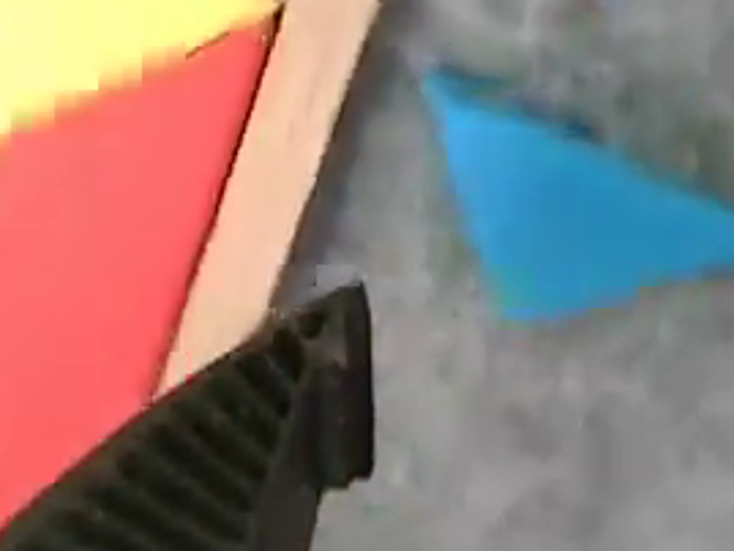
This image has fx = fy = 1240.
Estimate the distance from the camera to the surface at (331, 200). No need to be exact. roughly 16 cm
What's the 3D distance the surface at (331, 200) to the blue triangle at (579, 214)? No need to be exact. roughly 3 cm
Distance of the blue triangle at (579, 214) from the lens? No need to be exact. roughly 15 cm
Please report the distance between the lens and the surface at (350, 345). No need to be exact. roughly 11 cm
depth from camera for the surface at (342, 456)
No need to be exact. roughly 12 cm
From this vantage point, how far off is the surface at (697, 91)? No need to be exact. roughly 15 cm
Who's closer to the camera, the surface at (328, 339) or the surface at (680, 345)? the surface at (328, 339)
